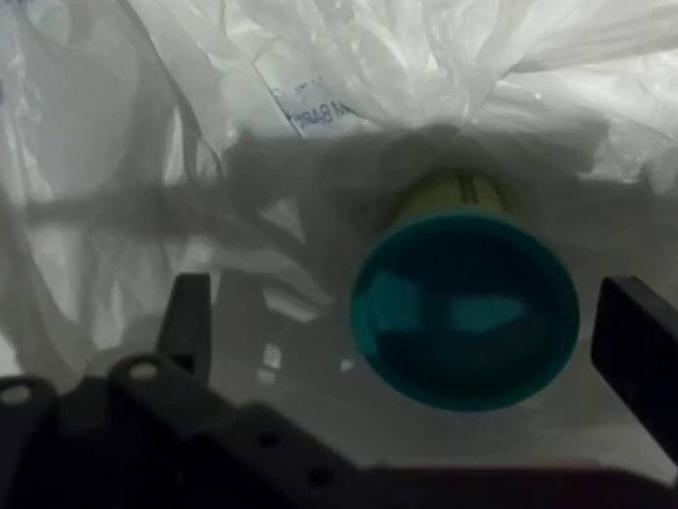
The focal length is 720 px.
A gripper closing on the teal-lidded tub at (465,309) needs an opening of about 5.1 centimetres.
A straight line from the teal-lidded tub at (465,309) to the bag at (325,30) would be 8.4 centimetres long.
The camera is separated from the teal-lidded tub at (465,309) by 17.0 centimetres.
